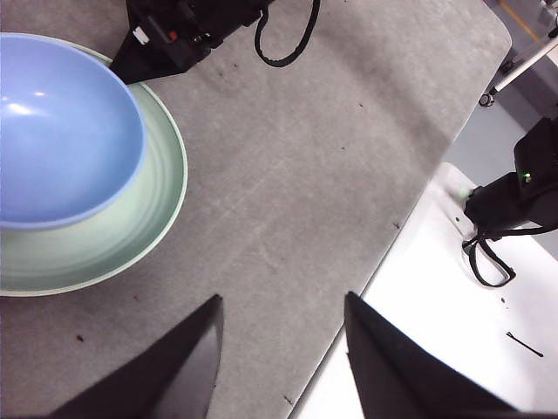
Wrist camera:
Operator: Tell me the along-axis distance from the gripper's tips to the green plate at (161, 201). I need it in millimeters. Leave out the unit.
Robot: 194
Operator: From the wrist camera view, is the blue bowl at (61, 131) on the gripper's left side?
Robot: Yes
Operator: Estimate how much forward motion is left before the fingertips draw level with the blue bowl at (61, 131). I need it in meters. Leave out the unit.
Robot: 0.184
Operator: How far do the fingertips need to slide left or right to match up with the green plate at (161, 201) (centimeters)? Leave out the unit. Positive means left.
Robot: +10.0
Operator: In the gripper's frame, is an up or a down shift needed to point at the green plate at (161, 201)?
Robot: down
